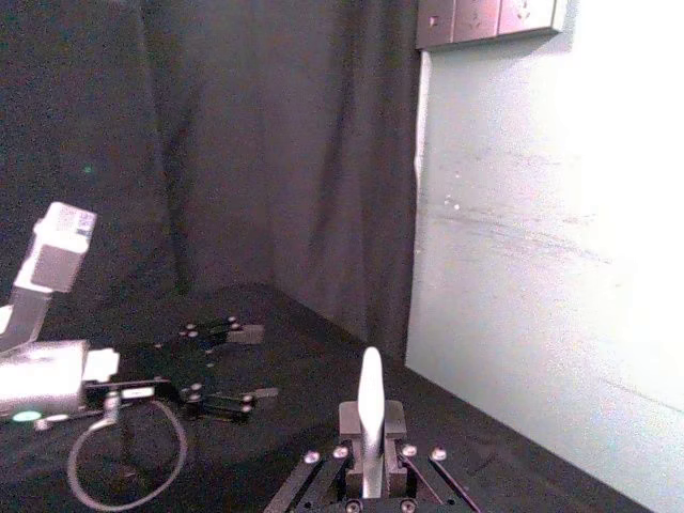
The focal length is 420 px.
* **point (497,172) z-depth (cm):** 77.2
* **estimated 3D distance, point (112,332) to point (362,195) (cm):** 53.8
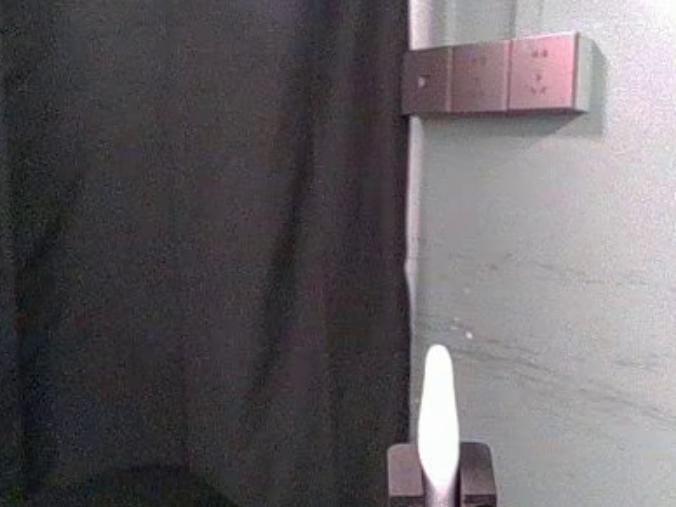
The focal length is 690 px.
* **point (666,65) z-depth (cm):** 70.6
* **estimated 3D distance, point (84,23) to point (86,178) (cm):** 17.7
